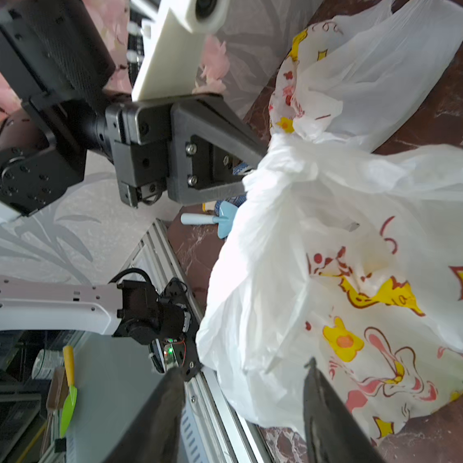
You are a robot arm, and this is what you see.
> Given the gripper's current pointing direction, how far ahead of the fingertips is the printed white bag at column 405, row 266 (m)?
roughly 0.068 m
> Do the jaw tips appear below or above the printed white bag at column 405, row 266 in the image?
below
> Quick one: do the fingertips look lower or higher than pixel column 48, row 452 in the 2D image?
higher
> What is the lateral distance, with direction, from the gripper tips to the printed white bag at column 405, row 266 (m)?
0.092 m right
